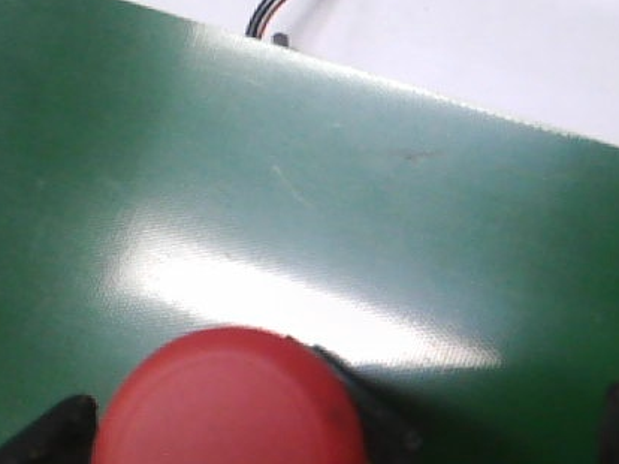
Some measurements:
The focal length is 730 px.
**depth of pixel column 426, row 228**
175 millimeters

**Straight-line distance, pixel column 229, row 69 to pixel column 476, row 310?**
88 millimeters

**how far pixel column 5, row 86 from pixel column 426, row 228**
121 millimeters

